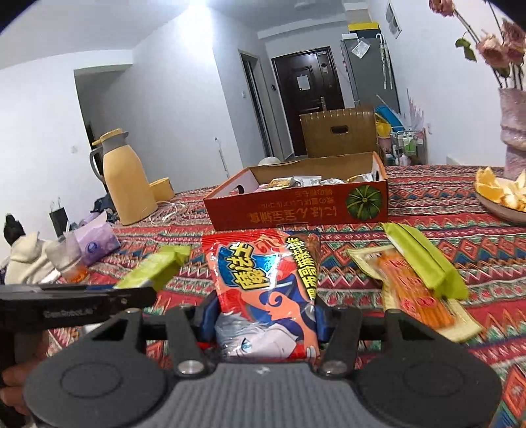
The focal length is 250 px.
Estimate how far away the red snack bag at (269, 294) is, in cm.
12.0
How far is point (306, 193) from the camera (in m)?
0.376
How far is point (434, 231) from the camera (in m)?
0.300
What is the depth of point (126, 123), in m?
3.135
